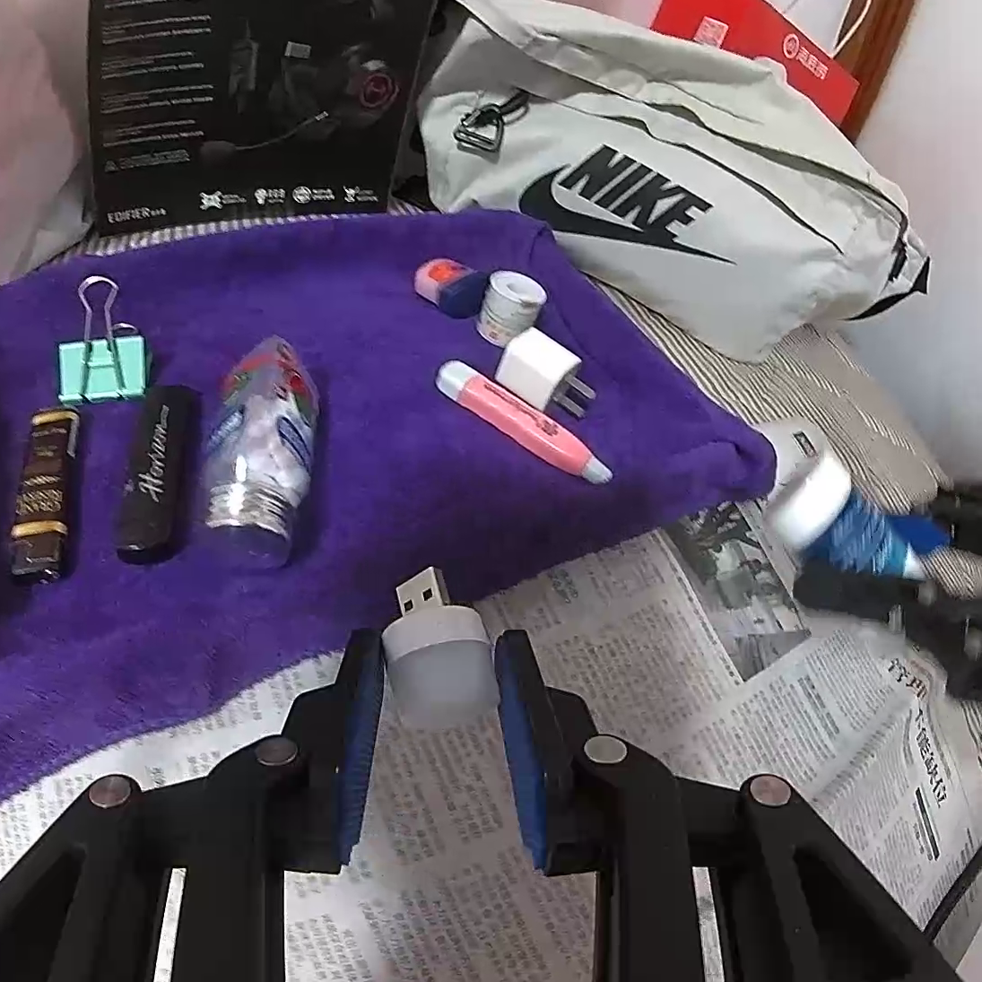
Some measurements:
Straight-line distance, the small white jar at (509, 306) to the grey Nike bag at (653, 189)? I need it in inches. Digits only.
5.8
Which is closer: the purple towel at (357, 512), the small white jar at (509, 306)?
purple towel
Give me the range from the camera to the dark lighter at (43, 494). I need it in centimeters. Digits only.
16.7
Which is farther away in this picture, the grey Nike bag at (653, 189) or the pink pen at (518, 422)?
grey Nike bag
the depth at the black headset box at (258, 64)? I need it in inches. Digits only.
9.3
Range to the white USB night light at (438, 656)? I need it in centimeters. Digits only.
11.4
